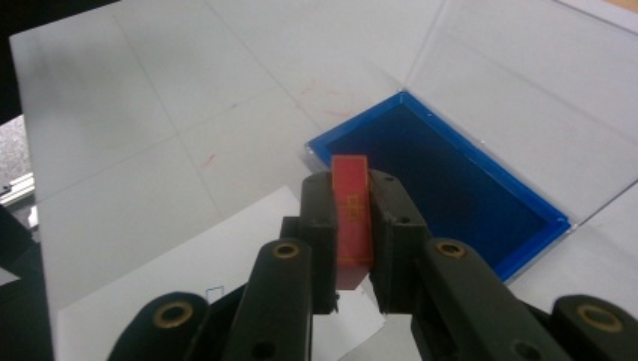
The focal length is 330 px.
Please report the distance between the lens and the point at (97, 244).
Roughly 20.6cm
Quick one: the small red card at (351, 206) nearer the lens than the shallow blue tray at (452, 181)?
Yes
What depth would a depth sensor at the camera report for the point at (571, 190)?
Roughly 20.0cm
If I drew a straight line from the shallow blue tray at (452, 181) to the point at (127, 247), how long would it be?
Roughly 20.3cm
